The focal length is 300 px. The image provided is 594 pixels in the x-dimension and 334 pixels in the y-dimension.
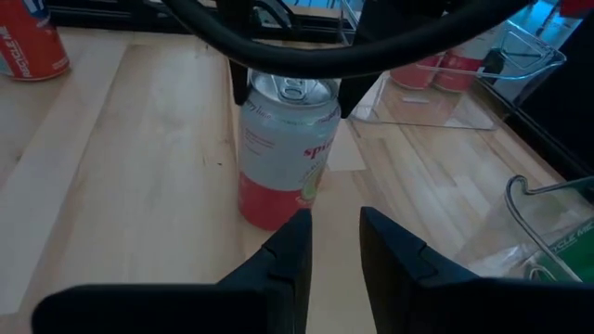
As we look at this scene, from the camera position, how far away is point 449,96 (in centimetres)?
46.1

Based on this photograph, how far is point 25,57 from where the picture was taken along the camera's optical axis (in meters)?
0.315

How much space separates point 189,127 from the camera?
0.326 metres

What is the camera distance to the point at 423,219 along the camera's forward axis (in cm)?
28.6

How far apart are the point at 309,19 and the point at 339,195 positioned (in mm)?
394

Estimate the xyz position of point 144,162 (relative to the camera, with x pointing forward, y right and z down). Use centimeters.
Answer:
(28.1, -14.6, -0.6)

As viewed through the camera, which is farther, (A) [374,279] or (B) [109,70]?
(B) [109,70]

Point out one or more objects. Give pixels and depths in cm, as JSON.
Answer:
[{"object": "can", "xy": [282, 147], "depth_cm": 18.0}]

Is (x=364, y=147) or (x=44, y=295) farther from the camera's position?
(x=364, y=147)

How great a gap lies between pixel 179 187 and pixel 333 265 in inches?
5.86

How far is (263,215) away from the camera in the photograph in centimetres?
23.4

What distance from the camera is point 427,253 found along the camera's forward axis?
0.230 ft

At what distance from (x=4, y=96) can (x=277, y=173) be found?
12.89 inches

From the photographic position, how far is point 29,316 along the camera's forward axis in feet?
0.600

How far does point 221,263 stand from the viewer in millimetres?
225

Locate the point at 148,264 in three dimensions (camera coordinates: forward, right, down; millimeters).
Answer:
(216, -109, 69)

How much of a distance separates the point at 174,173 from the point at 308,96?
0.545 ft

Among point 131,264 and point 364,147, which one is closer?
point 131,264
